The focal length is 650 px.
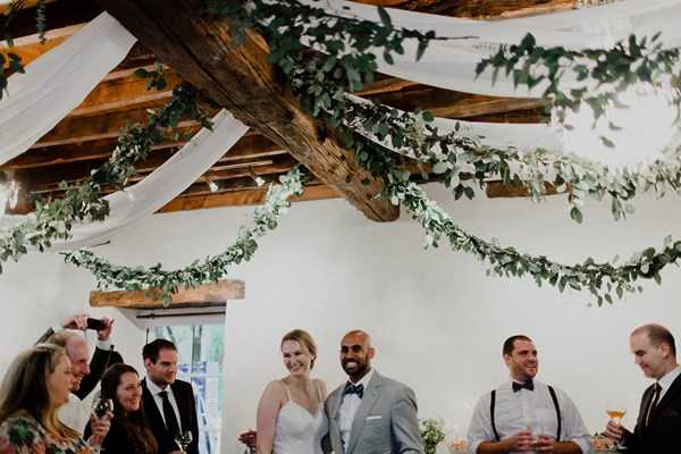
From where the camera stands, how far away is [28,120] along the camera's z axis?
246 cm

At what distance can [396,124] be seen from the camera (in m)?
2.54

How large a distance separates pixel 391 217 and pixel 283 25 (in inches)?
128

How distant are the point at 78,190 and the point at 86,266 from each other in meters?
1.80

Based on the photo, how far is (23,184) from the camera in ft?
17.7

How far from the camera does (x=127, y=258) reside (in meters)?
5.84

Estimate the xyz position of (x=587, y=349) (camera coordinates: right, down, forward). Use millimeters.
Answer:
(1647, 814, 4340)

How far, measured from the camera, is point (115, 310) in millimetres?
5738

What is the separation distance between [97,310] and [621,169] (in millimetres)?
4844

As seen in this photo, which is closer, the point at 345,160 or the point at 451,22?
the point at 451,22

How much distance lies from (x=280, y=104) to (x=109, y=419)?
153cm

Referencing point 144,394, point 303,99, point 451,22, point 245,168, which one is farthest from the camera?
point 245,168

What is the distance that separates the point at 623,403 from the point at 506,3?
2.76 metres

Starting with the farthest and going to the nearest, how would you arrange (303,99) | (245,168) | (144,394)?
(245,168), (144,394), (303,99)

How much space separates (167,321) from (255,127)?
335 centimetres

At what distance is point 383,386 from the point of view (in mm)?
3453

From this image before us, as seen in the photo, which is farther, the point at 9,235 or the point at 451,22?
the point at 9,235

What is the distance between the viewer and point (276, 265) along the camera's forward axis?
5305 millimetres

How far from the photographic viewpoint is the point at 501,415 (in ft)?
12.6

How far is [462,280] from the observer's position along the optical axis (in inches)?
187

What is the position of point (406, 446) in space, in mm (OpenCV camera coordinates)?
(332, 1098, 3250)

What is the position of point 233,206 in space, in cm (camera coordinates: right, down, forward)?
(-92, -18, 558)
